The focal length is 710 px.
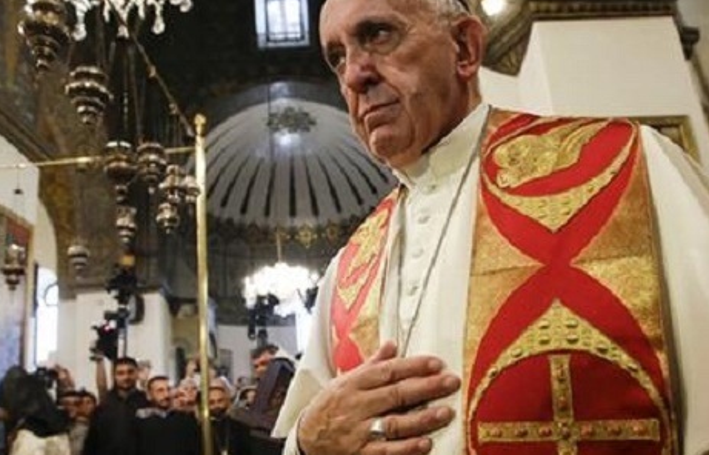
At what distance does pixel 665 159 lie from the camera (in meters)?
1.19

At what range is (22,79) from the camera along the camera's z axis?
9.27 m

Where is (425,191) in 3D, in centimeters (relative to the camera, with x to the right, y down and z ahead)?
(15, -8, 152)

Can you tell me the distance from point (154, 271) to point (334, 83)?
17.8 ft

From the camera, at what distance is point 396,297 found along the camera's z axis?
141 centimetres

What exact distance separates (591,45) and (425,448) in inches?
218

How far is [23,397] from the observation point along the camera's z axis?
230 inches

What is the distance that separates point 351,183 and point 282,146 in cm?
224

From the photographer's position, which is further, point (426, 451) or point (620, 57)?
point (620, 57)

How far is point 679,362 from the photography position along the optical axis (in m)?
1.06

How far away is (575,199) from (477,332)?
30 centimetres

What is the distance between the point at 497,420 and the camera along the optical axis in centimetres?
112

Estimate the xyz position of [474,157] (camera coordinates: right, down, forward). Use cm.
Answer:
(25, -15, 148)

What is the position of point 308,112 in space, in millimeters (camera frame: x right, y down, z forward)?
(-1161, -2924, 18222)

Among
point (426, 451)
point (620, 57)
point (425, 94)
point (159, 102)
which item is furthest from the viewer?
point (159, 102)

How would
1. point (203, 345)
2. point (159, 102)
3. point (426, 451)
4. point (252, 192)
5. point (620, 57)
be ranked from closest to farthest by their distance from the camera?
point (426, 451)
point (203, 345)
point (620, 57)
point (159, 102)
point (252, 192)

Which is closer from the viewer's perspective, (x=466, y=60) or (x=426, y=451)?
(x=426, y=451)

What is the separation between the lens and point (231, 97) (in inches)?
595

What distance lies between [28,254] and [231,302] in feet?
36.2

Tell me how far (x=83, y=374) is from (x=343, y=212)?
30.3 feet

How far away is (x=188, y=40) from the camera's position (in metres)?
14.9

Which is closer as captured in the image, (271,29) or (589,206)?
(589,206)

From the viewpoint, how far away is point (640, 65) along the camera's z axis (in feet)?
19.2
